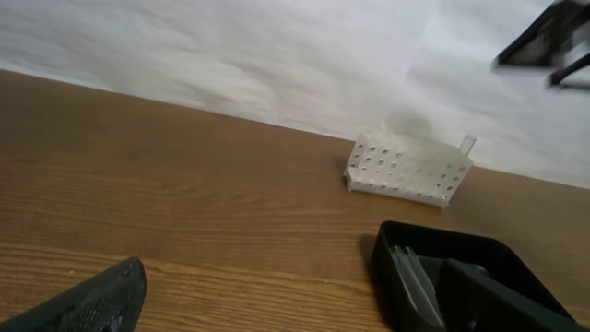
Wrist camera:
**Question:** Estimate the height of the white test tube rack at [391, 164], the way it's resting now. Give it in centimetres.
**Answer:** roughly 9.1 centimetres

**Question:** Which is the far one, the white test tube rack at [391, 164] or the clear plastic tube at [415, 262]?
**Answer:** the white test tube rack

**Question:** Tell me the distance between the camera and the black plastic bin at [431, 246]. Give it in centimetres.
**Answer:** roughly 37.8 centimetres

